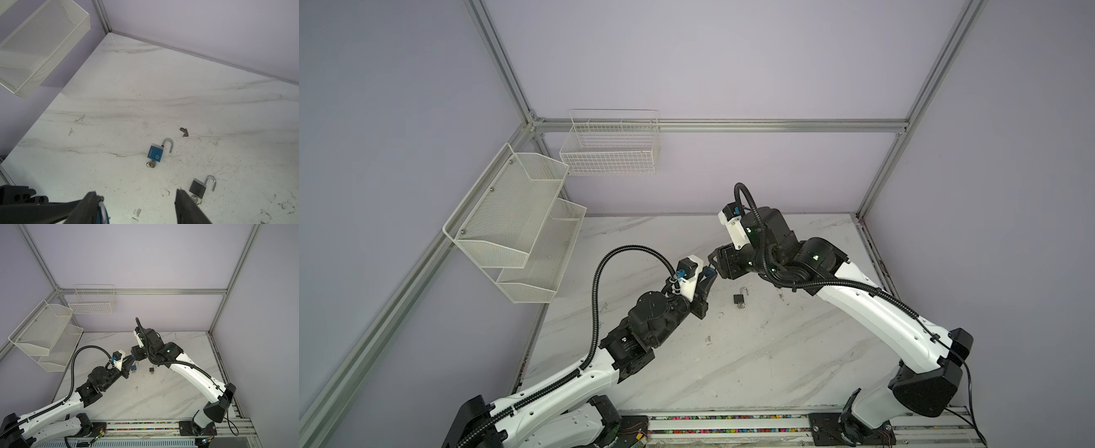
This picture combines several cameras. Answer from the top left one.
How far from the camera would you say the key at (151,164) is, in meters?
~0.399 m
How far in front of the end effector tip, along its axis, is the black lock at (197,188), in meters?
~0.175 m
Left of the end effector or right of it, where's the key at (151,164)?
right
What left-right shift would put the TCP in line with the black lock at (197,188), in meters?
right by 0.162 m
